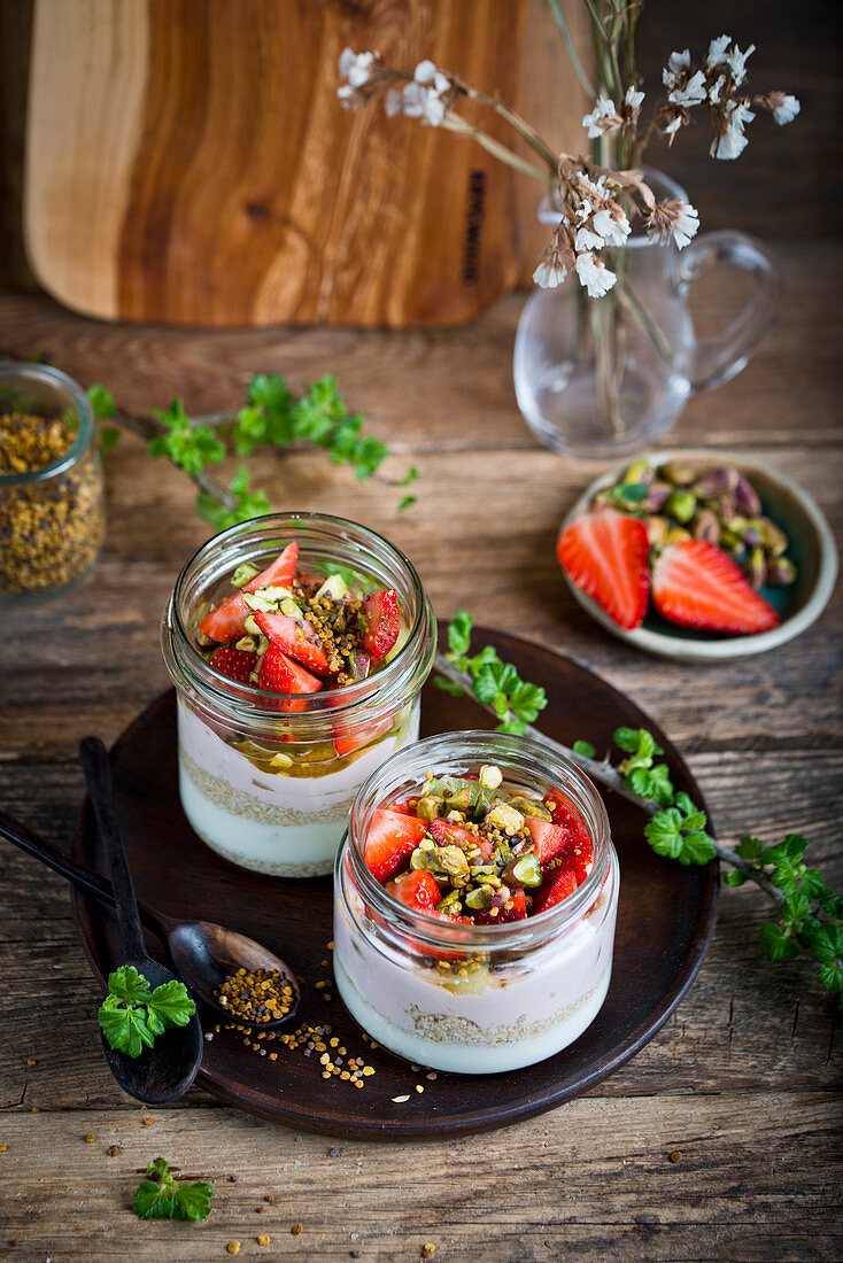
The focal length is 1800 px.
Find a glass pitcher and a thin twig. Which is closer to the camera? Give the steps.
Glass pitcher: pixel (634, 341), depth ≈ 73.5 cm
Thin twig: pixel (603, 774), depth ≈ 57.9 cm
Compare the depths: 57.9 < 73.5
Closer to the camera: thin twig
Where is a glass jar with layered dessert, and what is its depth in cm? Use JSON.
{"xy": [291, 682], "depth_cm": 53.1}
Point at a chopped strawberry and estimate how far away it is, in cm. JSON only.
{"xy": [708, 591], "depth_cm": 66.5}
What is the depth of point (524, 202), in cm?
78.8
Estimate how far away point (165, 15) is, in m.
0.721
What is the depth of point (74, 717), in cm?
64.3
